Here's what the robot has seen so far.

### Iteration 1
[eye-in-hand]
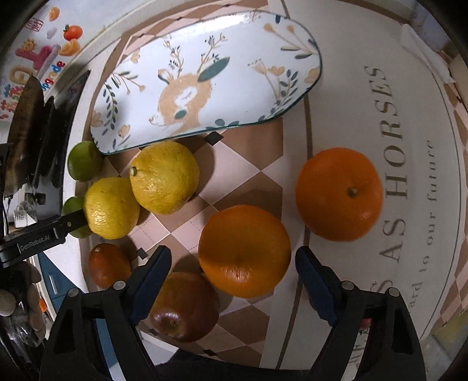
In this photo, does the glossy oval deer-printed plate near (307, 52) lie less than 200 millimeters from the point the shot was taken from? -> yes

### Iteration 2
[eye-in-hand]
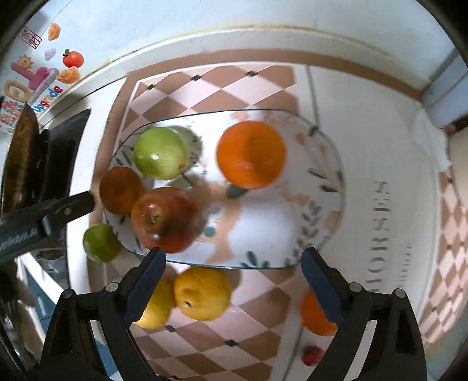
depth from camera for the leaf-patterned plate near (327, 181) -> 159 millimeters
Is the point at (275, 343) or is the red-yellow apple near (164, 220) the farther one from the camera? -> the point at (275, 343)
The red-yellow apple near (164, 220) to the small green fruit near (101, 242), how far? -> 116 millimeters
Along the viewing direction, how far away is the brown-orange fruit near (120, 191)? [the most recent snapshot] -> 159 millimeters
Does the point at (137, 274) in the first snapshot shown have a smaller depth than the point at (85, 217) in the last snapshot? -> yes
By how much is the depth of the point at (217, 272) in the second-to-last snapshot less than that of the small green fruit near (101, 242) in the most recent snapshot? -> 74 millimeters
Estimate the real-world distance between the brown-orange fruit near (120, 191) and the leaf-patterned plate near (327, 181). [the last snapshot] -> 208 millimeters
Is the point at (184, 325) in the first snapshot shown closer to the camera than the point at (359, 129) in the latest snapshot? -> yes
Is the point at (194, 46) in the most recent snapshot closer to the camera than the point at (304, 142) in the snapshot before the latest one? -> no
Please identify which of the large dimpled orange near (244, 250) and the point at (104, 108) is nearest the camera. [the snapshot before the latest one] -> the large dimpled orange near (244, 250)
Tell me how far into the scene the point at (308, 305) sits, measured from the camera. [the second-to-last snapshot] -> 118 millimeters
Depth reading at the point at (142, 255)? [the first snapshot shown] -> 162 millimeters
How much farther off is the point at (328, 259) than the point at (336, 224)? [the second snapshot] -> 24 millimeters
